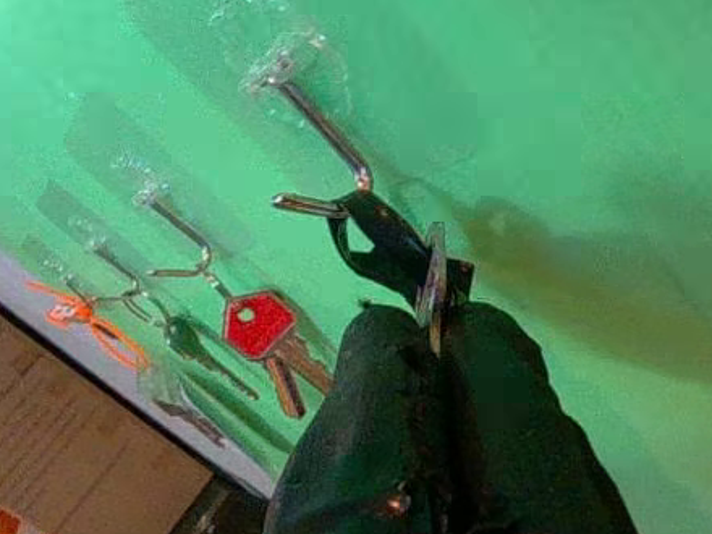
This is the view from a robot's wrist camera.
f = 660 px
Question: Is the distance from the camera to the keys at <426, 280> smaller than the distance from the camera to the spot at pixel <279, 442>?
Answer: yes

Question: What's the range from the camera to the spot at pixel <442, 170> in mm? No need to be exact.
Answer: It's about 104 mm away.

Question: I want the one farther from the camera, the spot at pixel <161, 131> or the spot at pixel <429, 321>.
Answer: The spot at pixel <161, 131> is further away.

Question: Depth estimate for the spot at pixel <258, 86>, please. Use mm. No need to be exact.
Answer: Estimated at 111 mm.

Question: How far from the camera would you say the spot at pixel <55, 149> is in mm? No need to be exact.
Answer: Its depth is about 203 mm.

